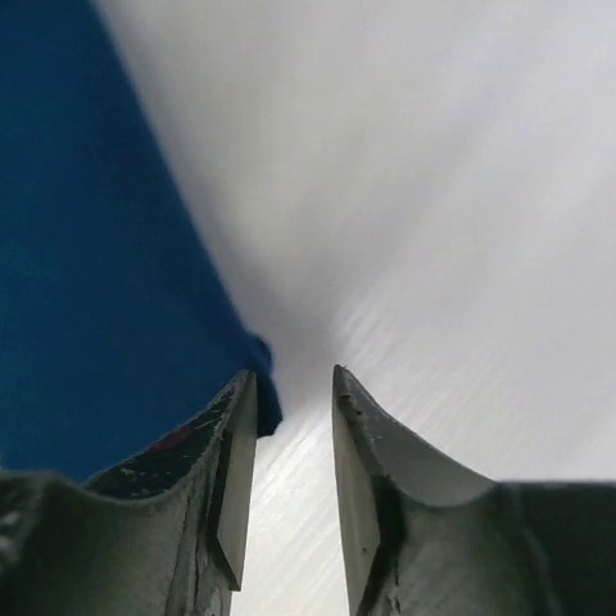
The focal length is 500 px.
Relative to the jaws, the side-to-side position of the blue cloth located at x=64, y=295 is 0.067 m to the left.
